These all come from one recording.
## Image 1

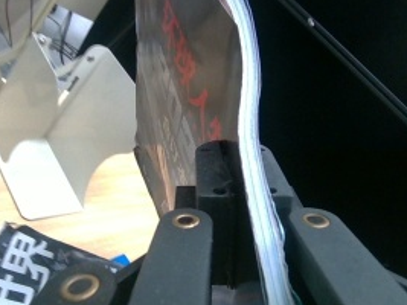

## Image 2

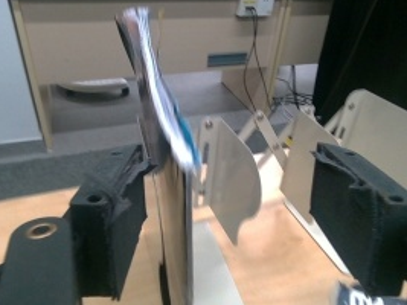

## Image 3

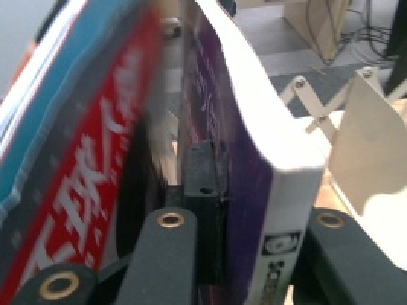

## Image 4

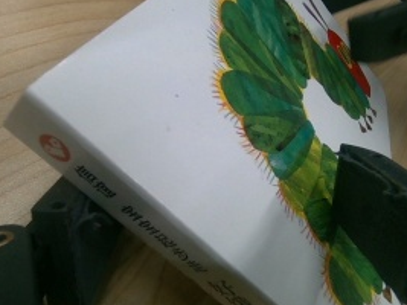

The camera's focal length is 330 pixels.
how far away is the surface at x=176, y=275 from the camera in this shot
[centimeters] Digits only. 10.2
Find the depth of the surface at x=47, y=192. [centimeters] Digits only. 6.8
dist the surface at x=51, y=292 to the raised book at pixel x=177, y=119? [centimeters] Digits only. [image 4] 4.3
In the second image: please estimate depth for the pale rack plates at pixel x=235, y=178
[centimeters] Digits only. 36.4
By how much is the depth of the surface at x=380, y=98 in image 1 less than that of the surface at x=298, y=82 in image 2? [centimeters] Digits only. 101.2
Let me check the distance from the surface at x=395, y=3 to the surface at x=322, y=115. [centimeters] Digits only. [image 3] 193.7
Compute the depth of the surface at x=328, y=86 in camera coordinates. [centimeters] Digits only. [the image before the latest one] 158.9
